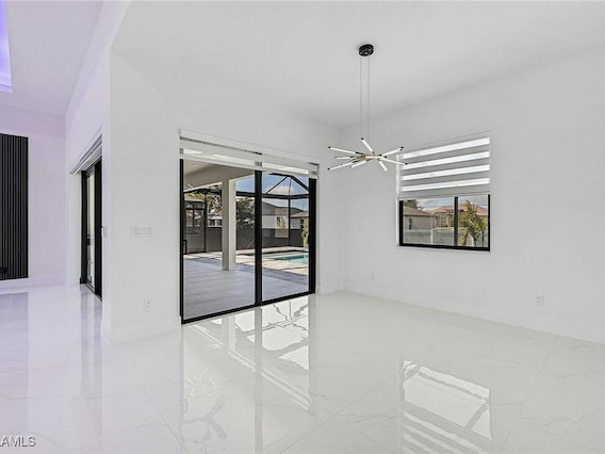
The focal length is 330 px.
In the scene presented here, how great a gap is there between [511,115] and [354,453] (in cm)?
404

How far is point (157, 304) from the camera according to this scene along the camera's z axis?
3722mm

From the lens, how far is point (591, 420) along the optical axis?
207 centimetres

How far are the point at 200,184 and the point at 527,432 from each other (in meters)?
4.05

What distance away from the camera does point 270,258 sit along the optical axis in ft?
17.0

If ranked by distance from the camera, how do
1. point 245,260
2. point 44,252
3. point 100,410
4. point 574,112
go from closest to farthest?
1. point 100,410
2. point 574,112
3. point 245,260
4. point 44,252

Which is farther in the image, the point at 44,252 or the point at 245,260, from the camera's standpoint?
the point at 44,252

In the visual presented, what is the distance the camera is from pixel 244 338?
141 inches

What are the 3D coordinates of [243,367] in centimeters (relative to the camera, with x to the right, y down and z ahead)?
(-51, 120, 286)

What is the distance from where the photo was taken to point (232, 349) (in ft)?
10.7

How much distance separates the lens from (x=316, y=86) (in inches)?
169

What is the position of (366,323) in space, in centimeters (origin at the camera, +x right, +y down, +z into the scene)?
(79, 118, 407)

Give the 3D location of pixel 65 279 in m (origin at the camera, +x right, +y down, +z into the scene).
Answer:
(-4.67, 1.04, 6.57)

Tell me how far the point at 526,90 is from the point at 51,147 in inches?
316

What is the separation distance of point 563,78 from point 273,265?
14.3 feet

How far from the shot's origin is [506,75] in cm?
398

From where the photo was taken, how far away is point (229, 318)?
433 centimetres

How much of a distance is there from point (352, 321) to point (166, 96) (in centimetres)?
347

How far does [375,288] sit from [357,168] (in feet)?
6.72

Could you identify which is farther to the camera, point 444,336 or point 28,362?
point 444,336

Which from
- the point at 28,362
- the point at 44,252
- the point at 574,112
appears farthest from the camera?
the point at 44,252

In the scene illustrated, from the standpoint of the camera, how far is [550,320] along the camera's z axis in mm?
3717

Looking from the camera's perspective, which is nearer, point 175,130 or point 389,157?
point 175,130
